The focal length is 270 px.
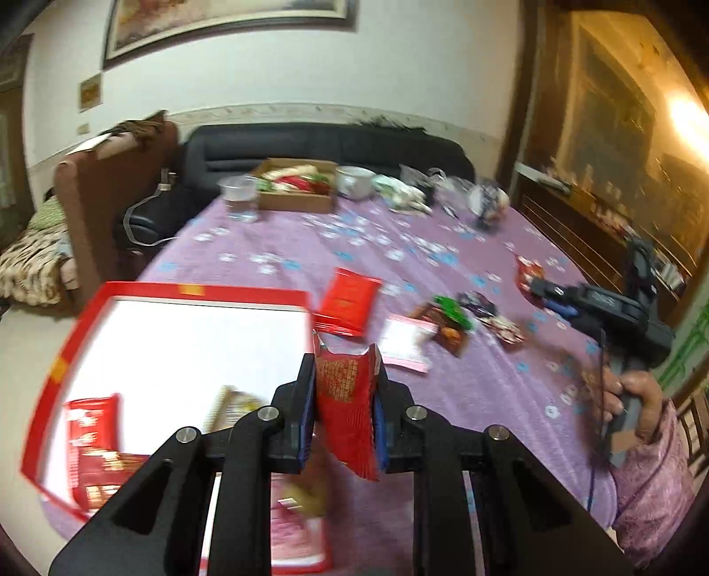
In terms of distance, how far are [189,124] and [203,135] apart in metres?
0.292

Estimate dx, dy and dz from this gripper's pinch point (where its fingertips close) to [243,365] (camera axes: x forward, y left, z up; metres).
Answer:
(0.105, 0.090, -0.035)

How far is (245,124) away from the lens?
1416mm

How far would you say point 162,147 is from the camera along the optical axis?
121.4 cm

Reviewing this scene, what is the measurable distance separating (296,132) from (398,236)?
4.218 feet

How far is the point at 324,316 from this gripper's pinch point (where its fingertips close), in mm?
161

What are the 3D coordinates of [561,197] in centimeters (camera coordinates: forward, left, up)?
(98.6, -112.1, 47.1)

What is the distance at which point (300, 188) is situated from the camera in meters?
0.614

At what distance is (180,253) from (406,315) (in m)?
0.342

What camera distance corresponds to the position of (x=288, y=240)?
0.436 meters

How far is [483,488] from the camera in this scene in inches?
2.06

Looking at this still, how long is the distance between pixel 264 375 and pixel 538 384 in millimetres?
307

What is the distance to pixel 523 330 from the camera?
0.324 metres

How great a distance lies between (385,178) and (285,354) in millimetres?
567

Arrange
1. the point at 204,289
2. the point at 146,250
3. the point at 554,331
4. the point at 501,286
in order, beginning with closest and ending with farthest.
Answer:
the point at 204,289, the point at 554,331, the point at 501,286, the point at 146,250

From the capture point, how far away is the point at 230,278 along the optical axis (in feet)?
1.120

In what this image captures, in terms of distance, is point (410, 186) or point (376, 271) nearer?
point (376, 271)

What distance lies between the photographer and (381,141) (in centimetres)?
145.1

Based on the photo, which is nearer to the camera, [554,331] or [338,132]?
[554,331]

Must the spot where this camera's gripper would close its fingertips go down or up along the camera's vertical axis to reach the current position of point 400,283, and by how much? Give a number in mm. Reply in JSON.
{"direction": "up", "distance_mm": 44}

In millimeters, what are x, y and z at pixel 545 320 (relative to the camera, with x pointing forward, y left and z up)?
(346, -328, -48)

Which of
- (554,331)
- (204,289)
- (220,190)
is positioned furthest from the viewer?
(220,190)

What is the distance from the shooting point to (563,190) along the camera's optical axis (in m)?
1.082

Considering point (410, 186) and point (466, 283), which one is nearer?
point (466, 283)

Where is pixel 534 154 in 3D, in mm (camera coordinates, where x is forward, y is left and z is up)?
(1277, -1261, 882)

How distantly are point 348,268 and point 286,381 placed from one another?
0.668ft

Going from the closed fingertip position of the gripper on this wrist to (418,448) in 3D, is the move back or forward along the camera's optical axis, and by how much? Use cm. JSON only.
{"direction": "back", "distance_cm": 6.5}
